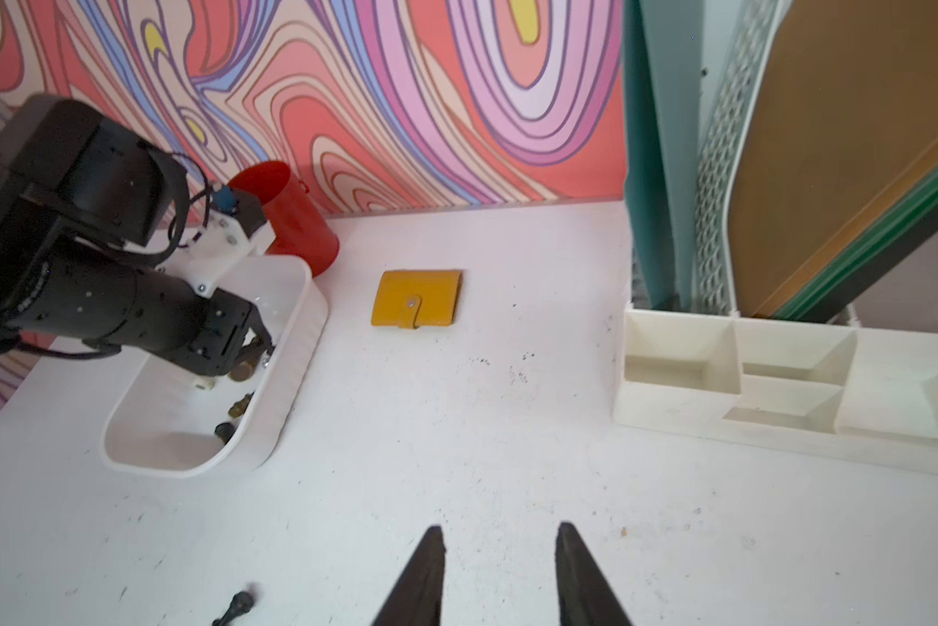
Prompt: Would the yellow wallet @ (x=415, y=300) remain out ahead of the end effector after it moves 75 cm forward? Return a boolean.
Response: False

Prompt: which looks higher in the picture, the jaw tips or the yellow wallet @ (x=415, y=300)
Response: The yellow wallet @ (x=415, y=300)

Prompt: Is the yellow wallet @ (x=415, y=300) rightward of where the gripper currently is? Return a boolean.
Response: False

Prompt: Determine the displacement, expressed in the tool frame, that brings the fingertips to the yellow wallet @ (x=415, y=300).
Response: Left 11.0 cm, down 8.5 cm, forward 35.8 cm

